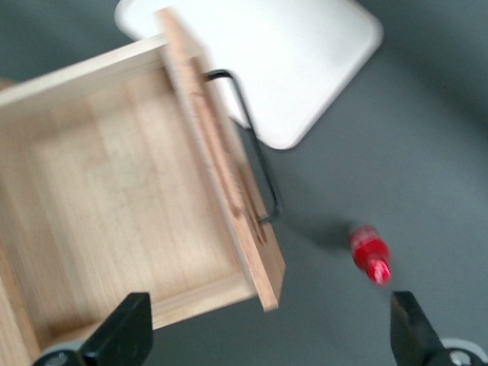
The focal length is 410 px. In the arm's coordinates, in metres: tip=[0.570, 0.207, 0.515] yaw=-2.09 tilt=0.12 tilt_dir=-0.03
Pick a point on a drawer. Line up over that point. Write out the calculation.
Drawer: pixel (109, 186)
Where the gripper would land: (306, 183)
Error right in the picture ≈ -0.195 m
Error up in the picture ≈ 0.025 m
Picture right, in the arm's axes = (cos(yaw), sin(yaw)) = (cos(-2.09), sin(-2.09)) = (-0.496, -0.868)
Picture up, in the arm's axes = (-sin(yaw), cos(yaw)) = (0.868, -0.496)
Move = error right × picture right + error up × picture up = -0.195 × (-0.496, -0.868) + 0.025 × (0.868, -0.496) = (0.118, 0.157) m
Target = tip + move = (0.570, 0.207) + (0.118, 0.157) = (0.688, 0.364) m
Length of the move = √(0.118² + 0.157²) = 0.196 m
Already lined up (within 0.02 m)? 0.196 ≥ 0.02, so no
